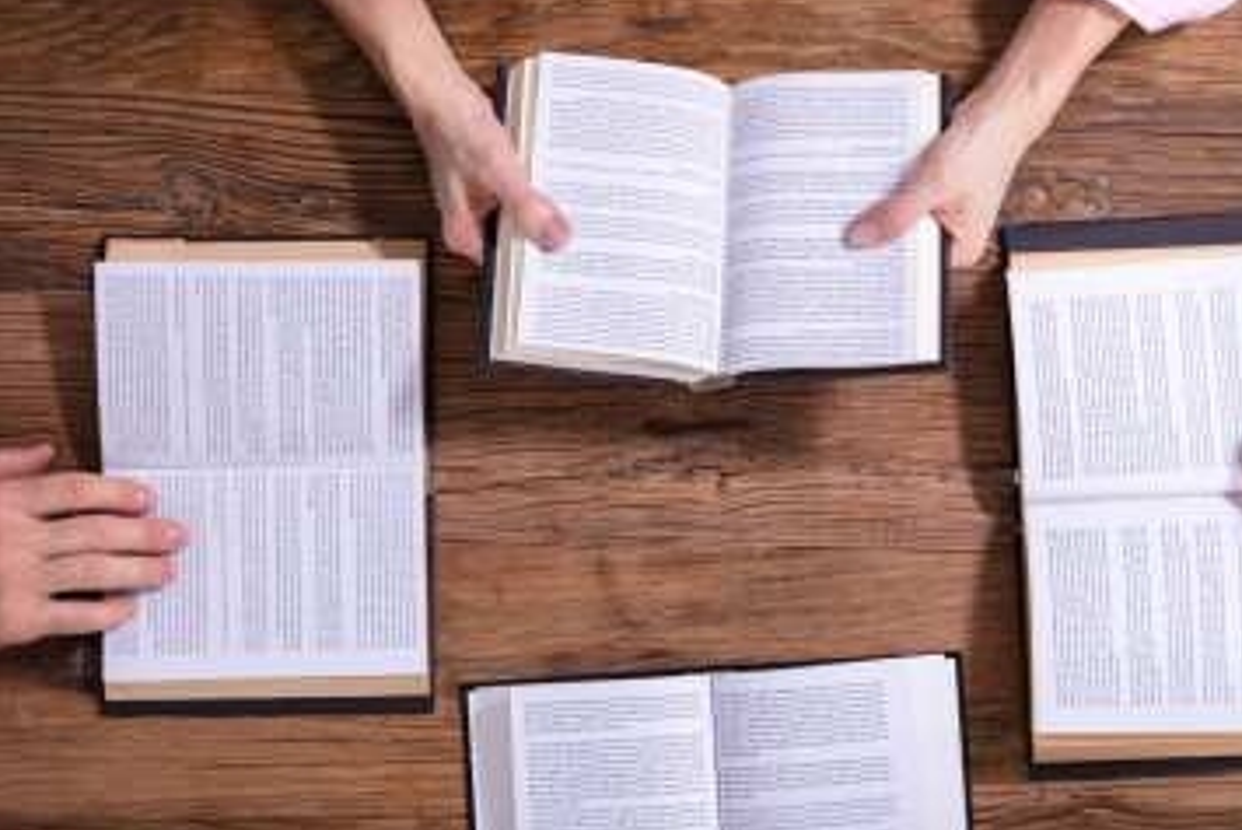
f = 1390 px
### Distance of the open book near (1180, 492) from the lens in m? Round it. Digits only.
0.77

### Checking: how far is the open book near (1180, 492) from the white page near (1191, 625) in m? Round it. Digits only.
0.07

